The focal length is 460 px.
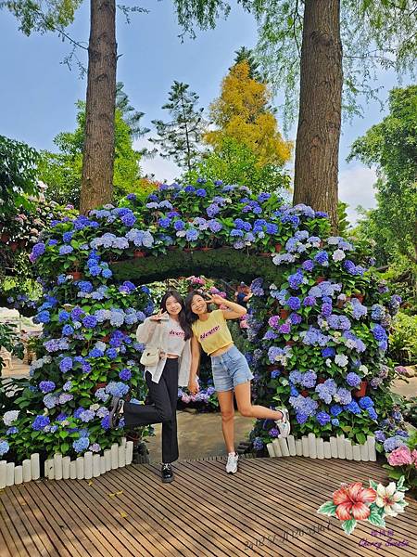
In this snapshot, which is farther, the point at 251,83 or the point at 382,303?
the point at 251,83

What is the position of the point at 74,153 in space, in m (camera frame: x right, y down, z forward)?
(-6.16, -5.73, 21.08)

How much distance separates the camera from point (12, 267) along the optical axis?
19.0ft

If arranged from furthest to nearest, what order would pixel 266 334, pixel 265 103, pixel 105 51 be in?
1. pixel 265 103
2. pixel 105 51
3. pixel 266 334

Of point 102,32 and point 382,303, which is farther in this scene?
point 102,32

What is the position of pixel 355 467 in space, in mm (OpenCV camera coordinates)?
(1087, 1396, 3391)

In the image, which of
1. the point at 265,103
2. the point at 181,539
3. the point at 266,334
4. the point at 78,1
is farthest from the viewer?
the point at 265,103

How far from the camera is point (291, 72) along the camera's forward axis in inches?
246

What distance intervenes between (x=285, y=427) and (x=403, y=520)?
3.73 feet

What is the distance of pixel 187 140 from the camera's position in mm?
27422

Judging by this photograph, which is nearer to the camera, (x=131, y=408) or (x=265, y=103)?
(x=131, y=408)

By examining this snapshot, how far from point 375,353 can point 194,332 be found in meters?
1.54

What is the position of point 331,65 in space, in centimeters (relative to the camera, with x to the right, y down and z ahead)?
(124, -214, 461)

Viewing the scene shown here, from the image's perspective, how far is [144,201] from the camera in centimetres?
411

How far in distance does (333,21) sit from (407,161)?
12468 mm

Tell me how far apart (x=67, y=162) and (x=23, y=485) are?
1774cm

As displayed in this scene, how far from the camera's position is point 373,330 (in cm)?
374

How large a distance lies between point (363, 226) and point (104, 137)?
63.4 ft

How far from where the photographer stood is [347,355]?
3.69 m

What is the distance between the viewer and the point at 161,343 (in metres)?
3.34

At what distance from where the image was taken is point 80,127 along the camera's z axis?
2142 centimetres

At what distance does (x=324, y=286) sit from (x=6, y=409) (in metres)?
2.79

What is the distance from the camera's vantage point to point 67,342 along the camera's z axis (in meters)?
3.57
